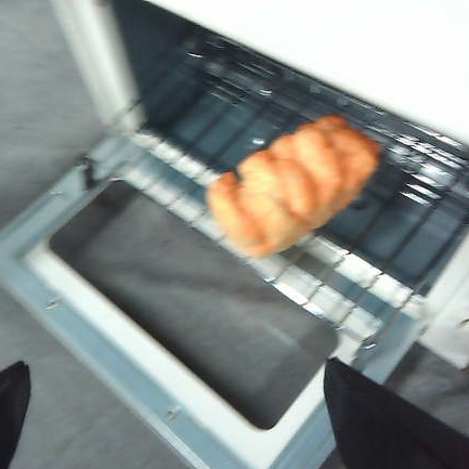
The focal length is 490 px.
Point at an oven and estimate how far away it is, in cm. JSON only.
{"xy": [212, 338], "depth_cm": 37.3}
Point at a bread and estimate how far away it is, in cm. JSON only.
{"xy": [296, 183], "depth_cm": 28.6}
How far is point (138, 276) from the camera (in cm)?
40.9
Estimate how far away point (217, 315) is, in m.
0.381
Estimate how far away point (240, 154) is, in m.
0.430
